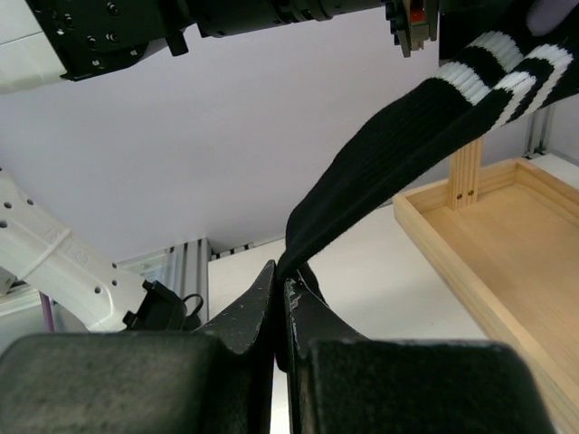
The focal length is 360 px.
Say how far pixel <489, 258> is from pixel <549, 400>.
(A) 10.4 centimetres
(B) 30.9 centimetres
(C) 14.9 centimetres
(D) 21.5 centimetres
(D) 21.5 centimetres
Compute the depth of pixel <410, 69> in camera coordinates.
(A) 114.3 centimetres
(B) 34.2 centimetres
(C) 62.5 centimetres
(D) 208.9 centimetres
(C) 62.5 centimetres
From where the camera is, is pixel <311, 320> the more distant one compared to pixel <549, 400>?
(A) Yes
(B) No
(B) No
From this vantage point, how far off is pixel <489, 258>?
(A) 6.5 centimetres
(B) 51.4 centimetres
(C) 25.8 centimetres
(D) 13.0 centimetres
(B) 51.4 centimetres
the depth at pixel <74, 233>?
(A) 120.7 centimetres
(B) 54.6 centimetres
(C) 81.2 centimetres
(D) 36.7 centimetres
(D) 36.7 centimetres
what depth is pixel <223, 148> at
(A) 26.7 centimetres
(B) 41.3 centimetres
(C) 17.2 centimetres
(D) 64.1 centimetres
(D) 64.1 centimetres
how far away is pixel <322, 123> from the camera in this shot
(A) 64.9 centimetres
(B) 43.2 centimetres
(A) 64.9 centimetres
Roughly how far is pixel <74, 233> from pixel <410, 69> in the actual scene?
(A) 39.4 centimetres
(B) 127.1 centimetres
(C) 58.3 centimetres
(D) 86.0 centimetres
(C) 58.3 centimetres
